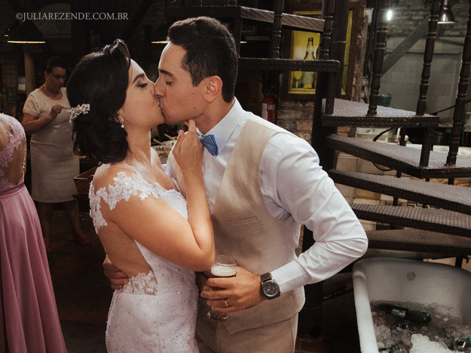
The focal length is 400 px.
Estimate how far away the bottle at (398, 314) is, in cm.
208.4
